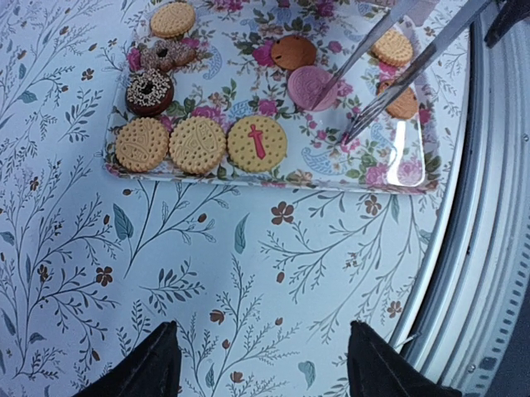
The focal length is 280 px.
### When passing the cookies over to the pink cookie, does the object travel leftward in the photo? Answer in JSON.
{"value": "no"}

### A list of the two items meant to run from left to right was accidentally written right to left. Which item heads that mistaken list, the pink cookie or the cookies? Answer in JSON.
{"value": "the pink cookie"}

